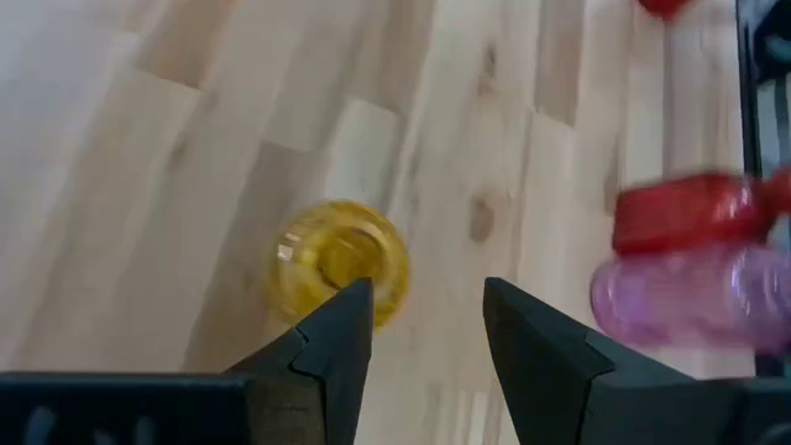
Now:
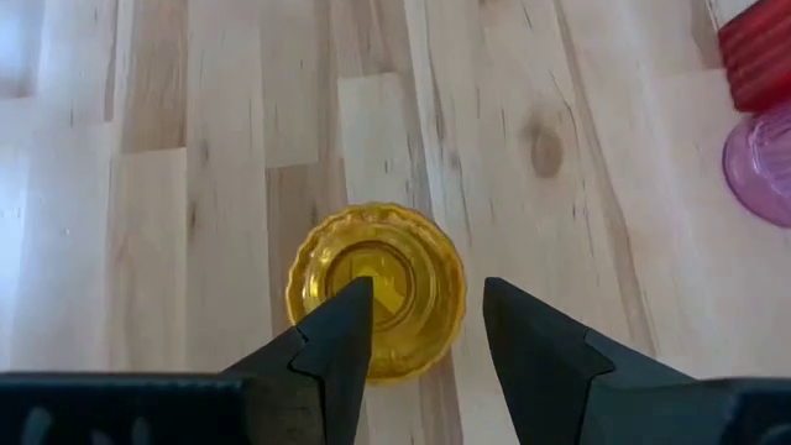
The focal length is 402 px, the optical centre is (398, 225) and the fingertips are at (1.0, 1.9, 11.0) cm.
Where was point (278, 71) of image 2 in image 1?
[304, 66]
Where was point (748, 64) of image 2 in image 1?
[628, 222]
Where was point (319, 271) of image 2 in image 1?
[312, 242]
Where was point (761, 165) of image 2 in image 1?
[613, 292]
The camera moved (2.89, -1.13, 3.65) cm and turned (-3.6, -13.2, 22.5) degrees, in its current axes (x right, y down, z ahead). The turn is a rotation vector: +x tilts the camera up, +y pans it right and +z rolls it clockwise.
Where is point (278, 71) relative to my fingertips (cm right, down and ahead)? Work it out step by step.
Match in image 1: (304, 66)
Lens distortion: small
Corrected for the turn = (304, 66) rotated by (3.6, 13.2, -22.5) degrees = (338, 74)
Parallax in x = 338 - 278 = 60 px
Pixels from centre = 338 - 398 = -60 px
Depth = (focal length * move right - pixels from centre * move ahead) / parallax = (402 * 2.89 - (-60) * 3.65) / 60 = (1161.78 - (-219)) / 60 = 1380.78 / 60 = 23.0 cm
Right of the camera = (x - centre x) * depth / focal length = (278 - 398) * 23.0 / 402 = -6.9 cm
Down from the camera = (y - centre y) * depth / focal length = (71 - 225) * 23.0 / 402 = -8.8 cm
From the fingertips = (right, down, depth) - fingertips = (-6.9, -8.8, 23.0) - (1.0, 1.9, 11.0) = (-7.9, -10.7, 12.0) cm
Between the fingers? no
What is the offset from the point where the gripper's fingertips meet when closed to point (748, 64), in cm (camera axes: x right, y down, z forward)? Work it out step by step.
Match in image 1: (628, 222)
Lens distortion: small
Corrected for the turn = (628, 222) rotated by (3.6, 13.2, -22.5) degrees = (744, 69)
Parallax in y = 69 - 64 = 5 px, too small to triangulate
Estimated depth: about 21.0 cm
Right of the camera: about 18.5 cm
Down from the camera: about -8.5 cm
From the fingertips = (right, down, depth) - fingertips = (18.5, -8.5, 21.0) - (1.0, 1.9, 11.0) = (17.5, -10.4, 10.0) cm
Between the fingers? no
